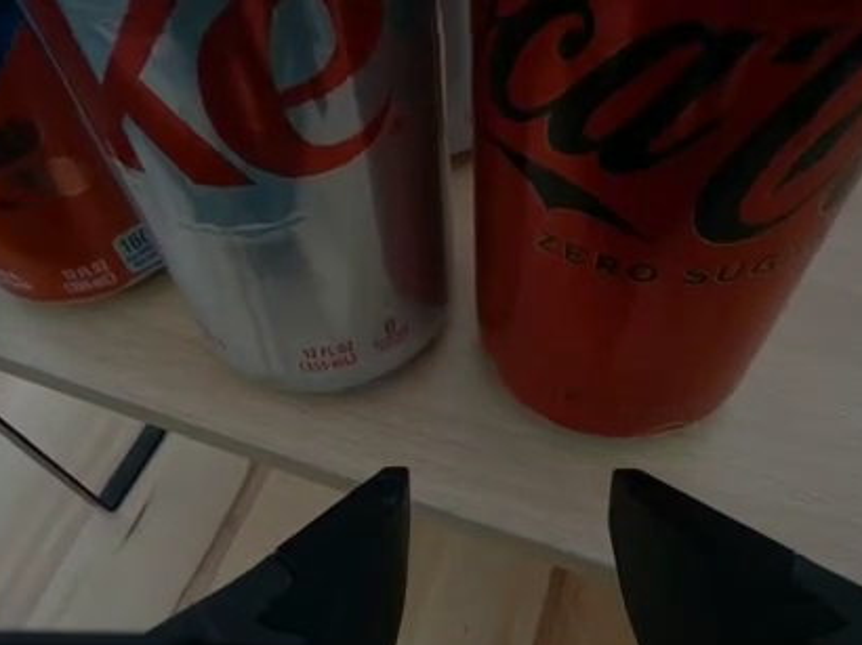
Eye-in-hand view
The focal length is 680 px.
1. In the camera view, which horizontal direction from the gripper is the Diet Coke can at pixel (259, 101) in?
left
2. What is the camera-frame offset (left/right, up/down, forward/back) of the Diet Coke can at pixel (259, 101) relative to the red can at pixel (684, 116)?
5.6 cm left; 0.9 cm up; 1.8 cm forward
